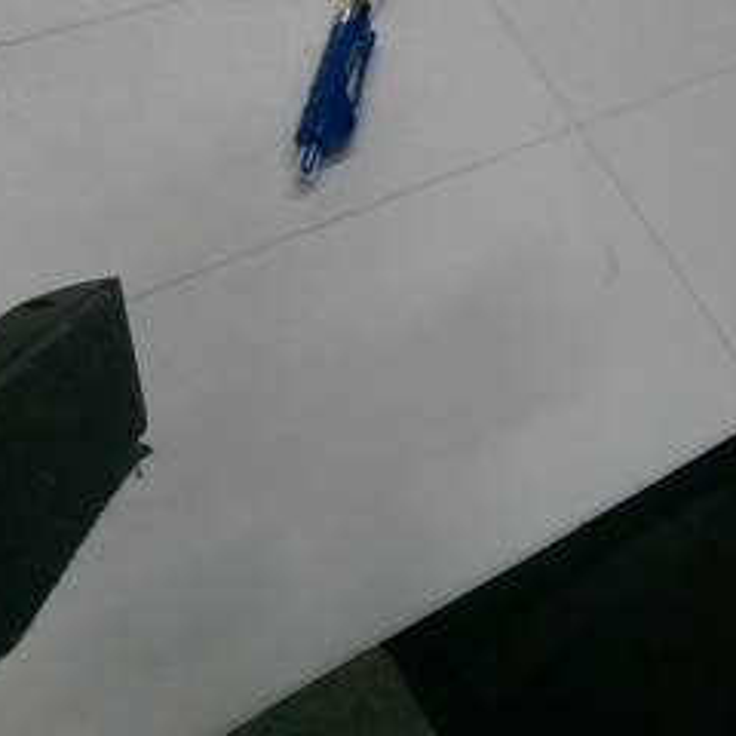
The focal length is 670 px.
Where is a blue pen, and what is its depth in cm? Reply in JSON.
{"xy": [332, 111], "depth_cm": 19.5}
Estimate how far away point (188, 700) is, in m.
0.15
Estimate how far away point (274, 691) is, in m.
0.15
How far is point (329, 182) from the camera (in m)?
0.20
